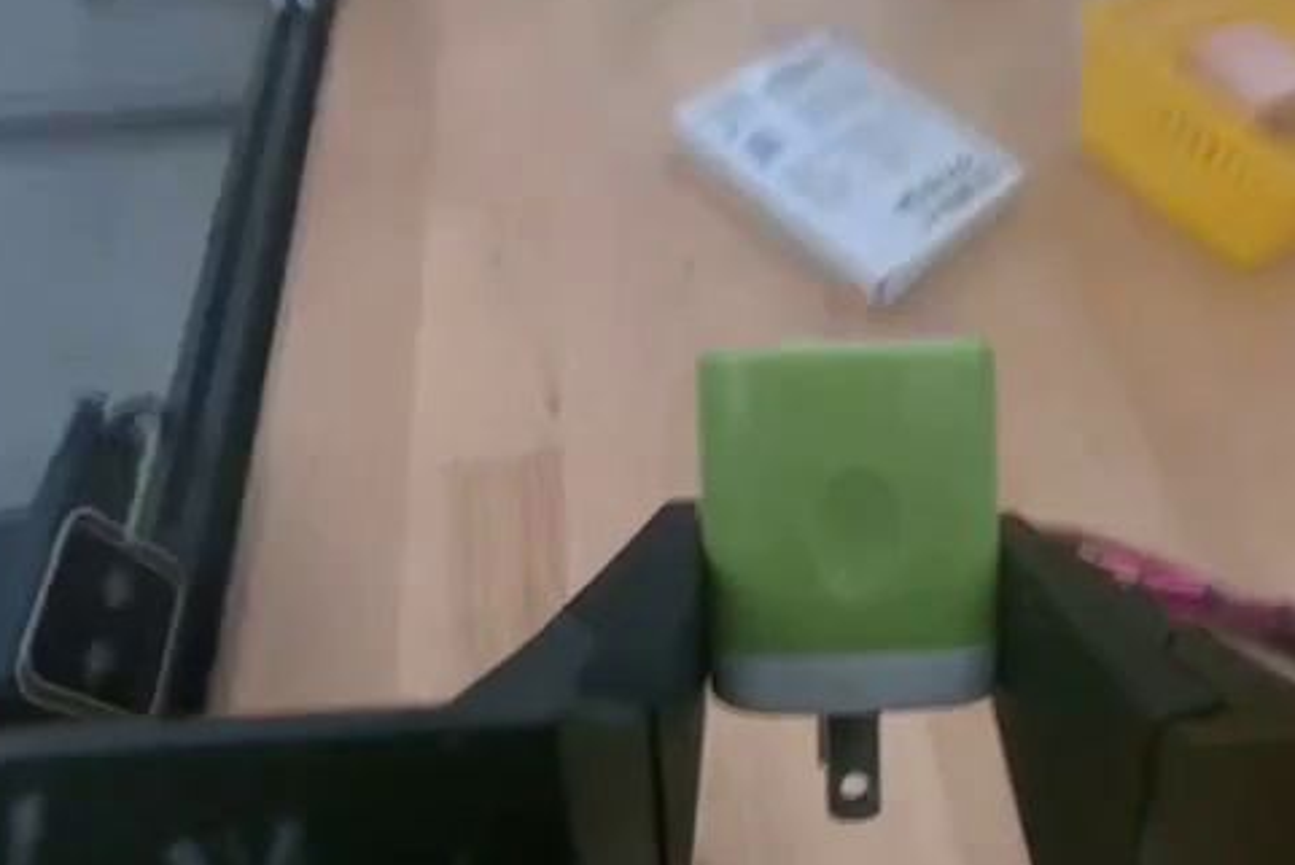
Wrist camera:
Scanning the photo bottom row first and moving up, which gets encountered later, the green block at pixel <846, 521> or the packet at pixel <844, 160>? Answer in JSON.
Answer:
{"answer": "the packet"}
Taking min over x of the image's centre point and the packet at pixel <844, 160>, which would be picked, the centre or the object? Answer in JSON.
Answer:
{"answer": "the centre"}
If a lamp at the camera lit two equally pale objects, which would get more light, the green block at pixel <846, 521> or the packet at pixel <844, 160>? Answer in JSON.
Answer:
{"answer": "the green block"}
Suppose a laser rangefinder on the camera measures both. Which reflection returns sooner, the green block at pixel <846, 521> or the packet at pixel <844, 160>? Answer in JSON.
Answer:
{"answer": "the green block"}
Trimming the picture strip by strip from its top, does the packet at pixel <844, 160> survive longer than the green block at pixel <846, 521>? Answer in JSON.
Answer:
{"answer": "no"}
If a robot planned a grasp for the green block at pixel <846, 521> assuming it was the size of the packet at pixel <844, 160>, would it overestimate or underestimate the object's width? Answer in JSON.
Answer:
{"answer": "overestimate"}
